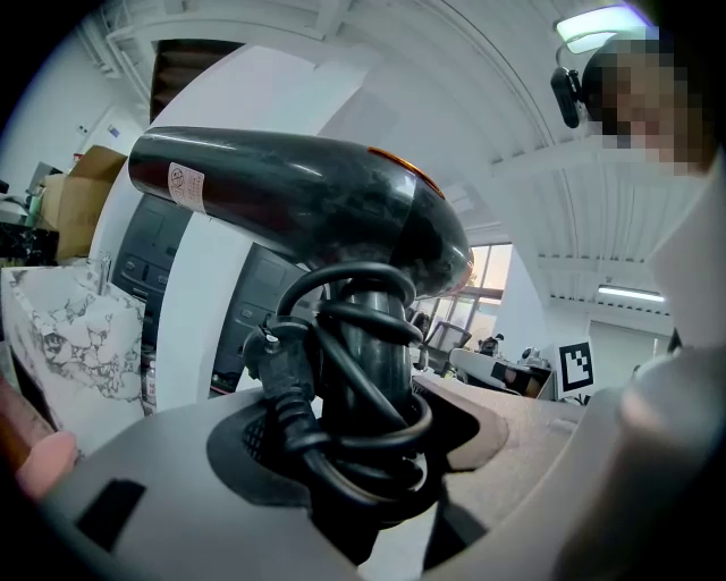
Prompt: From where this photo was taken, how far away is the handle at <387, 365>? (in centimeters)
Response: 7.6 centimeters

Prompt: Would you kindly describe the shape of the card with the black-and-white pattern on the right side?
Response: The card looks roughly square, with a blocky pattern on it.

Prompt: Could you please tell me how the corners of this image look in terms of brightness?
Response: Very dark, nearly black.

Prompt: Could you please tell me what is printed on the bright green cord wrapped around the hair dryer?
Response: The cord wrapped around the hair dryer is actually black rather than bright green, and no printing can be made out on it.

